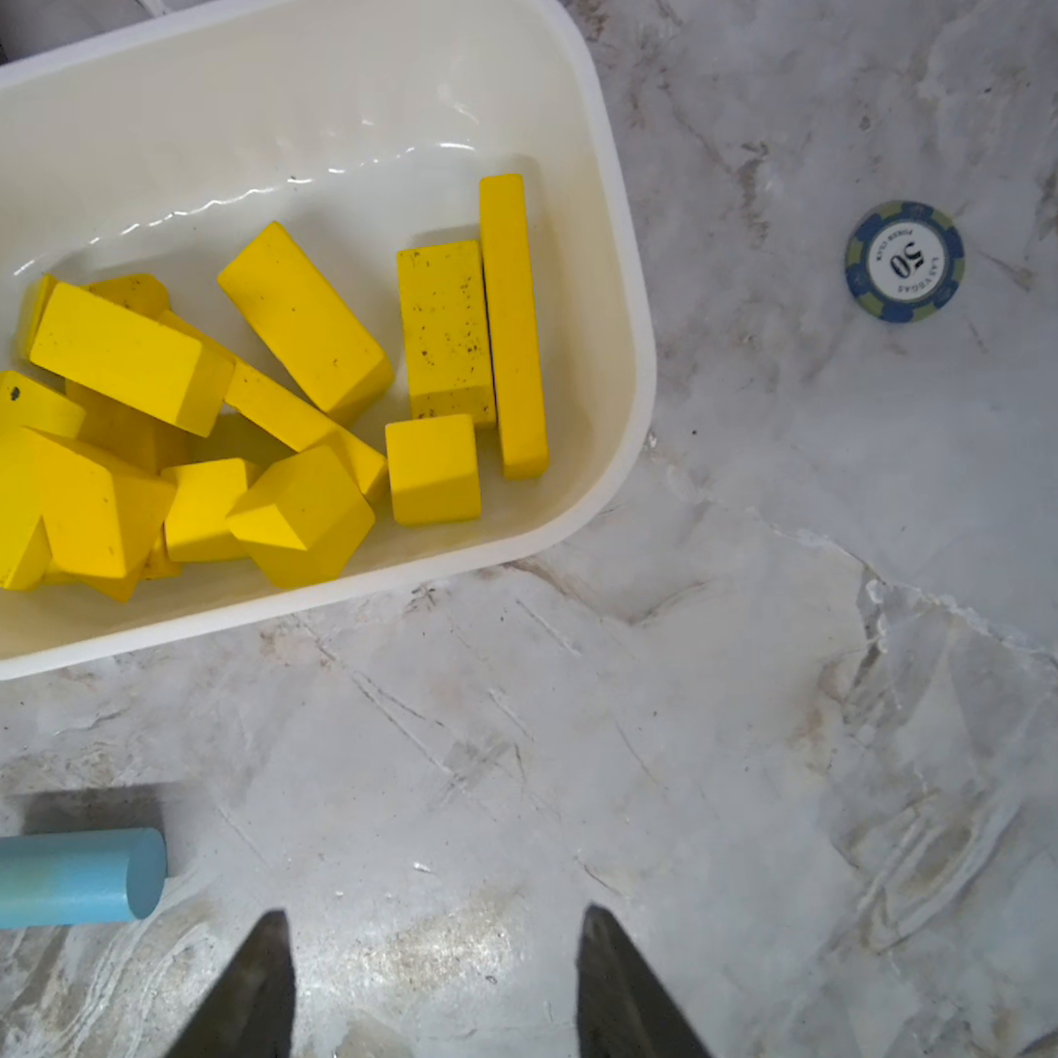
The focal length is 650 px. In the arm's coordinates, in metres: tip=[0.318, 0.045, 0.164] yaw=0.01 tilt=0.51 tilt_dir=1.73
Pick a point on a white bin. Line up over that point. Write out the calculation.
White bin: at (119, 154)
Spot straight below the gripper: (474, 739)
Error right in the image ≈ -0.118 m
Error up in the image ≈ 0.188 m
Image right, in the arm's axes = (cos(yaw), sin(yaw)) = (cos(0.01), sin(0.01)) = (1.000, 0.010)
Image up, in the arm's axes = (-sin(yaw), cos(yaw)) = (-0.010, 1.000)
Move = error right × image right + error up × image up = -0.118 × (1.000, 0.010) + 0.188 × (-0.010, 1.000) = (-0.120, 0.187) m
Target = tip + move = (0.318, 0.045) + (-0.120, 0.187) = (0.198, 0.232) m
Length of the move = √((-0.120)² + 0.187²) = 0.222 m
Lined up already (within 0.02 m)? 0.222 ≥ 0.02, so no
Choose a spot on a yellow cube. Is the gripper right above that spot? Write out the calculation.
Yellow cube: at (299, 520)
Spot straight below the gripper: (474, 739)
Error right in the image ≈ -0.051 m
Error up in the image ≈ 0.072 m
Image right, in the arm's axes = (cos(yaw), sin(yaw)) = (cos(0.01), sin(0.01)) = (1.000, 0.010)
Image up, in the arm's axes = (-sin(yaw), cos(yaw)) = (-0.010, 1.000)
Move = error right × image right + error up × image up = -0.051 × (1.000, 0.010) + 0.072 × (-0.010, 1.000) = (-0.052, 0.071) m
Target = tip + move = (0.318, 0.045) + (-0.052, 0.071) = (0.266, 0.116) m
Length of the move = √((-0.052)² + 0.071²) = 0.088 m
Lined up (within 0.02 m)? 0.088 ≥ 0.02, so no
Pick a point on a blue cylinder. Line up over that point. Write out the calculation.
Blue cylinder: at (55, 878)
Spot straight below the gripper: (474, 739)
Error right in the image ≈ -0.145 m
Error up in the image ≈ -0.043 m
Image right, in the arm's axes = (cos(yaw), sin(yaw)) = (cos(0.01), sin(0.01)) = (1.000, 0.010)
Image up, in the arm's axes = (-sin(yaw), cos(yaw)) = (-0.010, 1.000)
Move = error right × image right + error up × image up = -0.145 × (1.000, 0.010) + (-0.043) × (-0.010, 1.000) = (-0.145, -0.044) m
Target = tip + move = (0.318, 0.045) + (-0.145, -0.044) = (0.173, 0.001) m
Length of the move = √((-0.145)² + (-0.044)²) = 0.152 m
Lined up already (within 0.02 m)? 0.152 ≥ 0.02, so no
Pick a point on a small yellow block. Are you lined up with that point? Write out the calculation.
Small yellow block: at (273, 283)
Spot straight below the gripper: (474, 739)
Error right in the image ≈ -0.067 m
Error up in the image ≈ 0.148 m
Image right, in the arm's axes = (cos(yaw), sin(yaw)) = (cos(0.01), sin(0.01)) = (1.000, 0.010)
Image up, in the arm's axes = (-sin(yaw), cos(yaw)) = (-0.010, 1.000)
Move = error right × image right + error up × image up = -0.067 × (1.000, 0.010) + 0.148 × (-0.010, 1.000) = (-0.068, 0.147) m
Target = tip + move = (0.318, 0.045) + (-0.068, 0.147) = (0.250, 0.192) m
Length of the move = √((-0.068)² + 0.147²) = 0.162 m
Lined up (within 0.02 m)? 0.162 ≥ 0.02, so no
